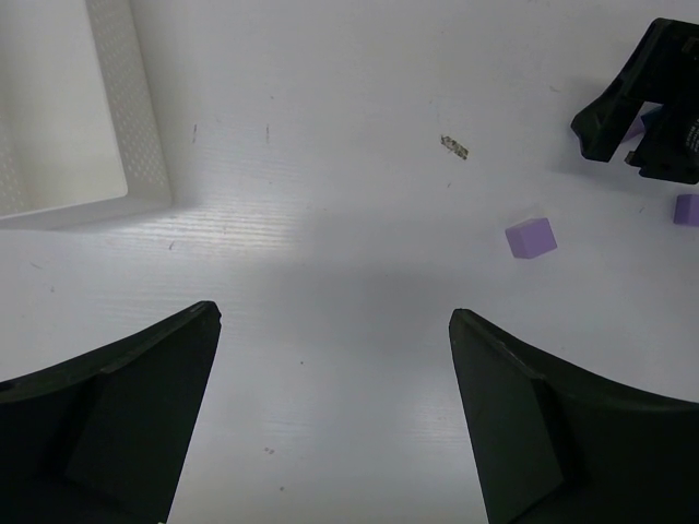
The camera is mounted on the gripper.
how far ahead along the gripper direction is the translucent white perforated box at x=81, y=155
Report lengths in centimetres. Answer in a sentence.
The approach depth from the fingertips to the translucent white perforated box at x=81, y=155 is about 22.6 centimetres.
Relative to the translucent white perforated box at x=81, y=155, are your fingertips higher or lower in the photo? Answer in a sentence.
In the photo, the fingertips appear lower than the translucent white perforated box at x=81, y=155.
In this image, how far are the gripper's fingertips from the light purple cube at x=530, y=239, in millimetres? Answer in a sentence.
Measured at the fingertips, my distance to the light purple cube at x=530, y=239 is 294 millimetres.
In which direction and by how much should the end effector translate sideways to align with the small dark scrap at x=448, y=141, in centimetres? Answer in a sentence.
The side-to-side move that centers the gripper on the small dark scrap at x=448, y=141 is 9.7 centimetres right.
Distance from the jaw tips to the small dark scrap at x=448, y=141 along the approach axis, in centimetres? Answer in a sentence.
For the fingertips to be even with the small dark scrap at x=448, y=141, the arm must advance 26.7 centimetres.
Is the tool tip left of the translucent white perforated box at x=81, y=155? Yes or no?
No.
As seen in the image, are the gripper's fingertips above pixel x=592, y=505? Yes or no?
Yes.
